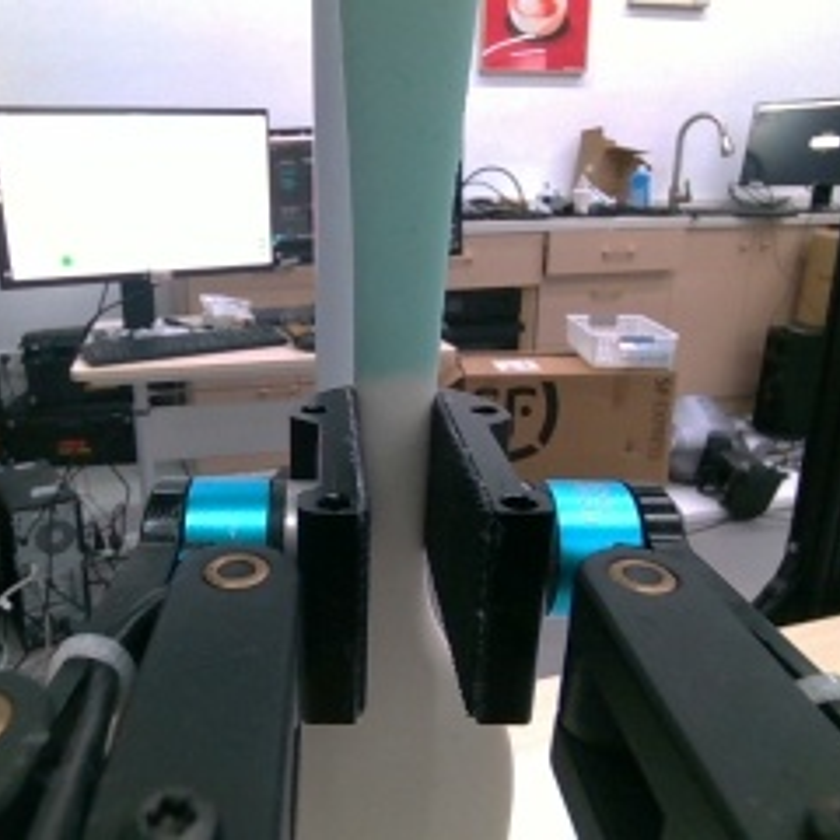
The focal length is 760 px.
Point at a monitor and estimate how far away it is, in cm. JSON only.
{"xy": [131, 187], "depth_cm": 164.9}
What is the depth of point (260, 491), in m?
0.087
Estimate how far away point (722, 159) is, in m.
3.315
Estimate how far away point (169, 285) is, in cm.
215.4
